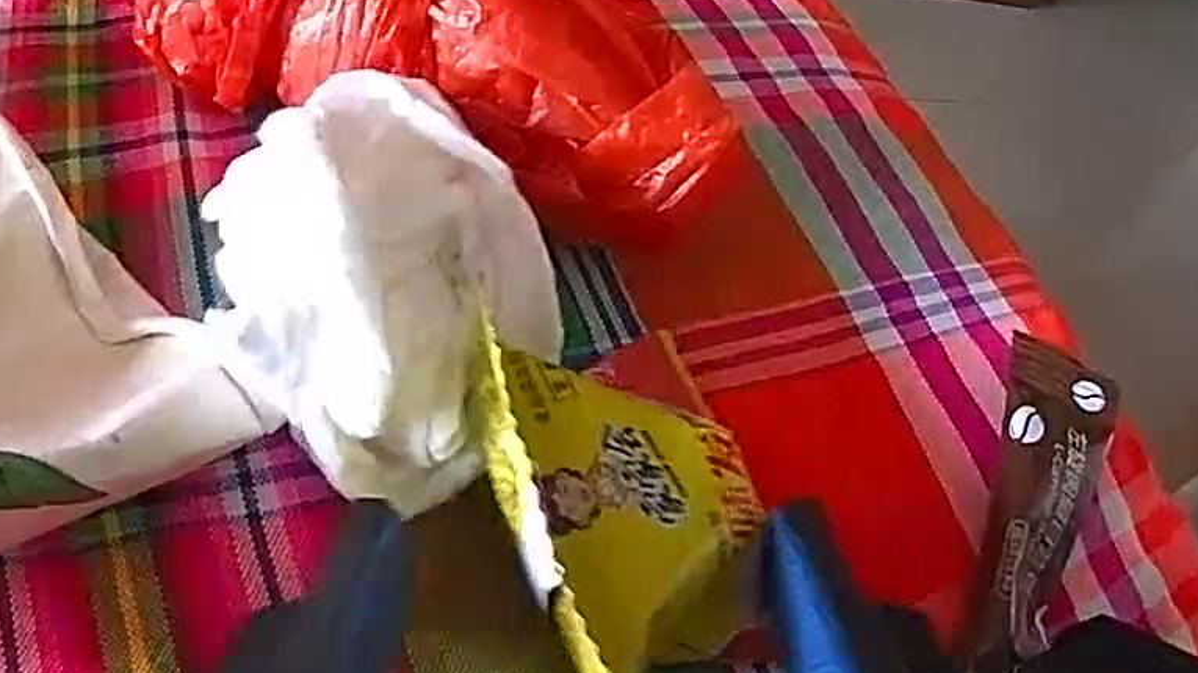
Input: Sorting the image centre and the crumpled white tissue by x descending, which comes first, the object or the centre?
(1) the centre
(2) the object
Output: 1
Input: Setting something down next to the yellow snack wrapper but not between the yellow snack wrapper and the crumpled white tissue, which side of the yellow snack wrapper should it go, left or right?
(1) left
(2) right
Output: 2
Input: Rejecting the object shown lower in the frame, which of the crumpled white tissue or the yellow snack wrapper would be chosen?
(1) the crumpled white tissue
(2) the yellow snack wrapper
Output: 1
